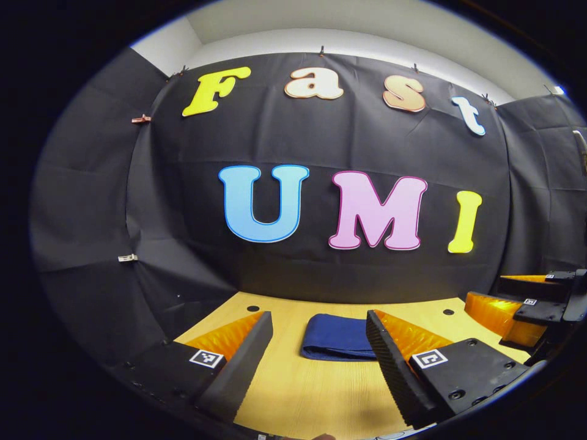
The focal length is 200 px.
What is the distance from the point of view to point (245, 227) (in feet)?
2.484

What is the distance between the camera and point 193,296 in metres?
0.819

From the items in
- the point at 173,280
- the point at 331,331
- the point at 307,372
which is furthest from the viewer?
the point at 173,280

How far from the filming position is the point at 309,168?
0.697 m

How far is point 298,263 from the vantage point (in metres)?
0.770

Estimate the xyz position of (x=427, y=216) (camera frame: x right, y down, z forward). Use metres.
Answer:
(0.526, -0.021, 0.644)

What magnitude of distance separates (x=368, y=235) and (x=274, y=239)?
361 millimetres

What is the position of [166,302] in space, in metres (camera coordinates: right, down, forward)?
(-0.649, 0.443, 0.732)

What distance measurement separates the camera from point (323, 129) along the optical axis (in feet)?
2.199

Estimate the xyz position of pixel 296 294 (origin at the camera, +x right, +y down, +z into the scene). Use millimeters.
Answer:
(4, 371, 806)

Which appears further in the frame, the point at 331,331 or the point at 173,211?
the point at 173,211

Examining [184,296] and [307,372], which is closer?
[307,372]

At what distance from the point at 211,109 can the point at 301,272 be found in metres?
0.933

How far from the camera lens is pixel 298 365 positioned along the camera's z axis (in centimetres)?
43.5

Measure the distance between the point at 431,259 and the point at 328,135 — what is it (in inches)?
28.40

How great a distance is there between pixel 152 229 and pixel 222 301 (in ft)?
1.719

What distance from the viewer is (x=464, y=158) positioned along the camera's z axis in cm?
59.0

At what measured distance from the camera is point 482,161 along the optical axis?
1.874 ft

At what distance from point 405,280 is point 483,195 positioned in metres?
0.609

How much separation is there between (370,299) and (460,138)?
0.967 meters

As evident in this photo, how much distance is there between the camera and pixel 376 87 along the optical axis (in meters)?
0.615

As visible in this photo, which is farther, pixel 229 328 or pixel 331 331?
pixel 331 331

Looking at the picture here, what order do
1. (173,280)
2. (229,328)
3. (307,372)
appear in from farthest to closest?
1. (173,280)
2. (307,372)
3. (229,328)
